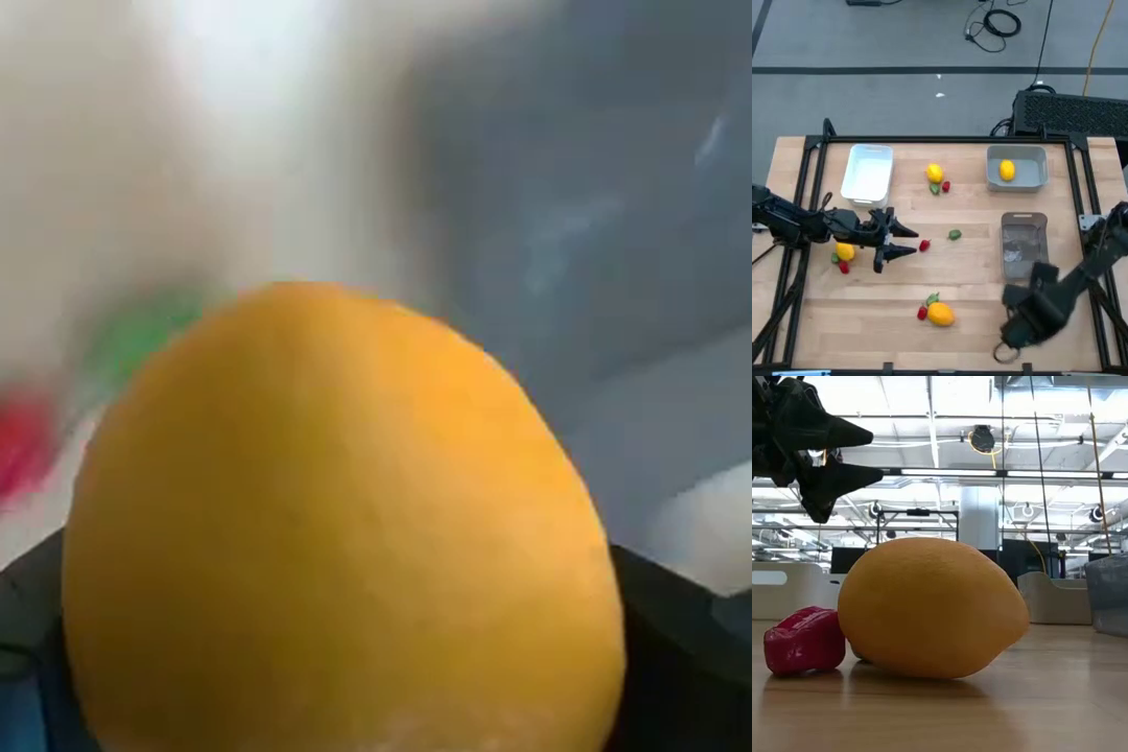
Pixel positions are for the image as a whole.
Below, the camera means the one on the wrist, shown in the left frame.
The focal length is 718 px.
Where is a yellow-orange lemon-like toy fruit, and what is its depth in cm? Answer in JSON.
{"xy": [326, 539], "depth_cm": 6.1}
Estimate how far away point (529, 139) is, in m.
0.209
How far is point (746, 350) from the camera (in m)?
0.253
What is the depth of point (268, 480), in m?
0.062
